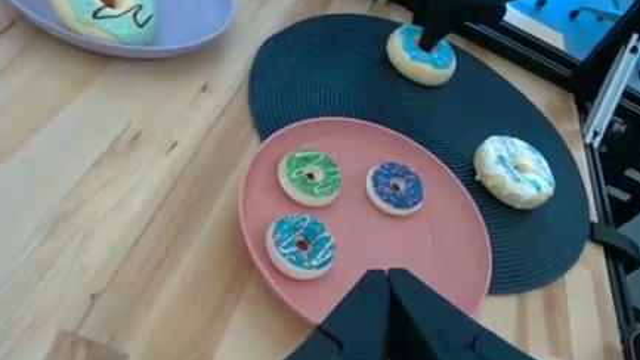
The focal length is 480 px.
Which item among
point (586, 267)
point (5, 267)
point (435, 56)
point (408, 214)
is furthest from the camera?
point (435, 56)

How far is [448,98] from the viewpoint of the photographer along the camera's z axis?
0.555 m

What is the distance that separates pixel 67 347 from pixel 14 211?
9.6 centimetres

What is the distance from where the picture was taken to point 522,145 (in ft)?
1.595

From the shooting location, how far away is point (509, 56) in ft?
2.232

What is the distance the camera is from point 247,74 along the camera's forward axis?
18.13 inches

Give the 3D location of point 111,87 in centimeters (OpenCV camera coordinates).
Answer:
(-16.5, -7.3, 39.3)

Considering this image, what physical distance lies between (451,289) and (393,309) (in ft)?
0.938

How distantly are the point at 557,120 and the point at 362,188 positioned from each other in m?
0.368

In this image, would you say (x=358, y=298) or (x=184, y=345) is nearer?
(x=358, y=298)

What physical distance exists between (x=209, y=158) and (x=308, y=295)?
13.7 centimetres

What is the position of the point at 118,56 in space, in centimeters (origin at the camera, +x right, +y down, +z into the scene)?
(-16.8, -10.3, 41.8)

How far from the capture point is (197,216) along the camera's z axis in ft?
1.119

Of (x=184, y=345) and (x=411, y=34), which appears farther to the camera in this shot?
(x=411, y=34)

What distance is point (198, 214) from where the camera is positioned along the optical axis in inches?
13.49

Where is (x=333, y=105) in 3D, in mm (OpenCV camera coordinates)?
(14, -72, 472)

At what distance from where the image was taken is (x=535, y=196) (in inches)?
17.63

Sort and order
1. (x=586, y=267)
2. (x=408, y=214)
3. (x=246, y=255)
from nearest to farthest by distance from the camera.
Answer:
1. (x=246, y=255)
2. (x=408, y=214)
3. (x=586, y=267)

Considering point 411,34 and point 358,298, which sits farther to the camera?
point 411,34

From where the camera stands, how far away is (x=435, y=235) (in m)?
0.388

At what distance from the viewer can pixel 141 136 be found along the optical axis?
14.58 inches

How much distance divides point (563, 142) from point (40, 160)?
549 millimetres

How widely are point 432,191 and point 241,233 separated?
0.168 metres
